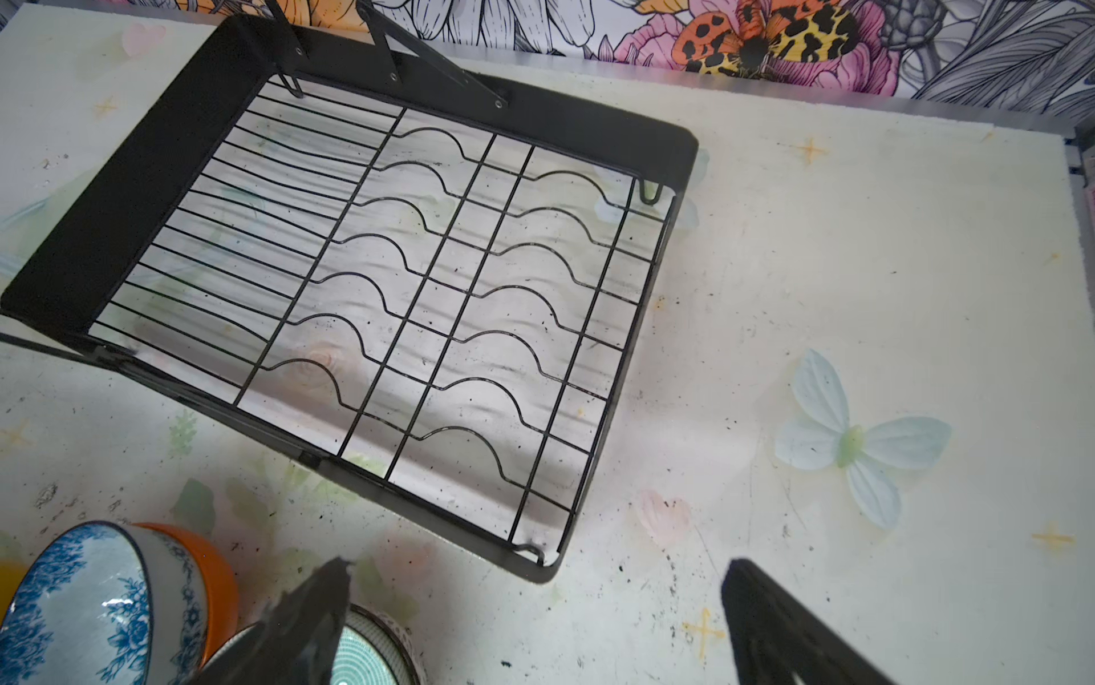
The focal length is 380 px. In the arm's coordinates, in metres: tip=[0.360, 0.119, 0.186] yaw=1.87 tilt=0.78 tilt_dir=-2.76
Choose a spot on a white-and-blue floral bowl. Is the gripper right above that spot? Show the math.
White-and-blue floral bowl: at (104, 619)
Spot straight below the gripper: (553, 525)
Gap right in the picture ~ -0.274 m
Gap up in the picture ~ -0.047 m
Picture right, in the arm's axes = (cos(yaw), sin(yaw)) = (cos(1.87), sin(1.87)) = (-0.295, 0.956)
Picture up, in the arm's axes = (-sin(yaw), cos(yaw)) = (-0.956, -0.295)
Move = gap right * picture right + gap up * picture up = -0.274 * (-0.295, 0.956) + (-0.047) * (-0.956, -0.295) = (0.126, -0.248) m
Goal = tip + move = (0.360, 0.119) + (0.126, -0.248) = (0.486, -0.129) m
Length of the move = sqrt(0.126**2 + (-0.248)**2) = 0.278 m
Lined up (within 0.02 m)? 0.278 >= 0.02, so no
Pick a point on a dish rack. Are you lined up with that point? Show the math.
Dish rack: at (359, 250)
Spot straight below the gripper: (553, 525)
Gap right in the picture ~ -0.155 m
Gap up in the picture ~ 0.197 m
Picture right, in the arm's axes = (cos(yaw), sin(yaw)) = (cos(1.87), sin(1.87)) = (-0.295, 0.956)
Picture up, in the arm's axes = (-sin(yaw), cos(yaw)) = (-0.956, -0.295)
Move = gap right * picture right + gap up * picture up = -0.155 * (-0.295, 0.956) + 0.197 * (-0.956, -0.295) = (-0.143, -0.206) m
Goal = tip + move = (0.360, 0.119) + (-0.143, -0.206) = (0.217, -0.087) m
Length of the move = sqrt((-0.143)**2 + (-0.206)**2) = 0.251 m
Lined up (within 0.02 m)? 0.251 >= 0.02, so no
